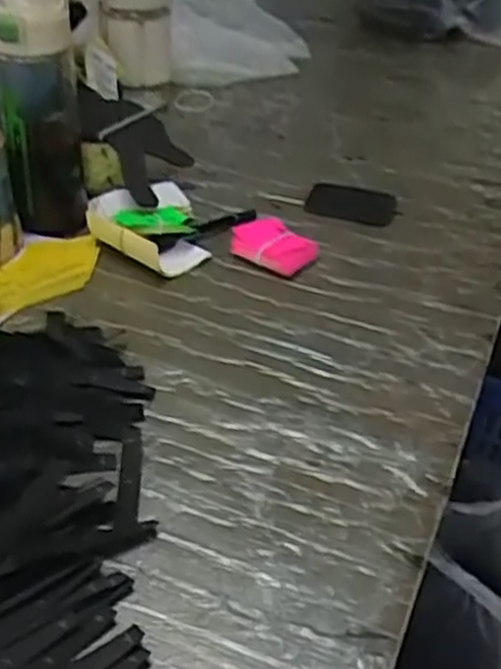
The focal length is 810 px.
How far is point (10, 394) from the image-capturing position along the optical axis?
533 millimetres

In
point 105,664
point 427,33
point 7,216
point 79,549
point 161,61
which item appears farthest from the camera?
point 427,33

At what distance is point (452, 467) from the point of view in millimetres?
550

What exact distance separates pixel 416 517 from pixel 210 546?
13.2cm

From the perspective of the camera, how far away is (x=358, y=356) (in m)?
0.644

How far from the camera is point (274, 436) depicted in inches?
22.20

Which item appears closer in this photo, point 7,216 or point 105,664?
point 105,664

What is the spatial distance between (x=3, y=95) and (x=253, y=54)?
0.541 metres

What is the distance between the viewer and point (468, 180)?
2.969 ft

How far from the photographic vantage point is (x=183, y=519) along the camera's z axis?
0.500 meters

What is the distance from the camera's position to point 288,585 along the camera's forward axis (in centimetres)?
46.3

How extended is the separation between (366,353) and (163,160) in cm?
30.4

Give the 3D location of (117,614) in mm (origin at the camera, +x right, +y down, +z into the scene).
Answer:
(-74, 157, 438)

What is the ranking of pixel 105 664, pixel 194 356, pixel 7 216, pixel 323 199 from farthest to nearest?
pixel 323 199 → pixel 7 216 → pixel 194 356 → pixel 105 664

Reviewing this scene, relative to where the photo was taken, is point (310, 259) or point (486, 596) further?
point (310, 259)

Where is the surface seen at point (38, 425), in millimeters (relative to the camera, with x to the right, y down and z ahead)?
(-140, 60, 521)

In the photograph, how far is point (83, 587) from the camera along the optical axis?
17.46 inches

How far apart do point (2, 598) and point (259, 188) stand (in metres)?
0.529

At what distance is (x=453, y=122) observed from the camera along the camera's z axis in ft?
3.450

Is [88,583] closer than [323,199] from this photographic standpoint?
Yes

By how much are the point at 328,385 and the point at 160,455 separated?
0.145 m

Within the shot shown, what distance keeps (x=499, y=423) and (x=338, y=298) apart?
32.3 cm

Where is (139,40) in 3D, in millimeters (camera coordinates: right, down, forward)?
(-127, -332, 935)
